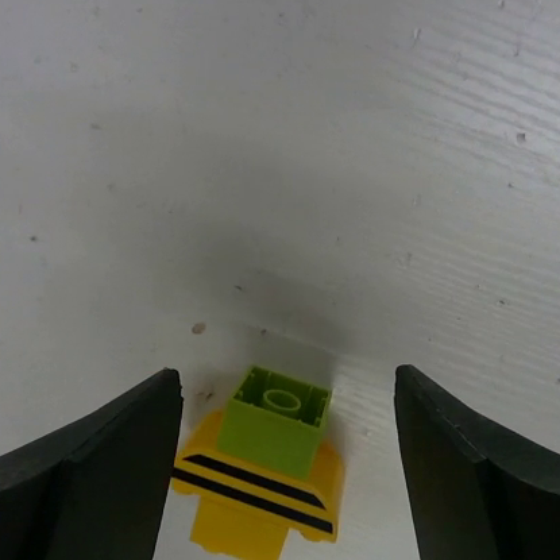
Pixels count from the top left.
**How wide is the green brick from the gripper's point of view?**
3.0cm.

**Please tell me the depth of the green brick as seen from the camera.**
16.7cm.

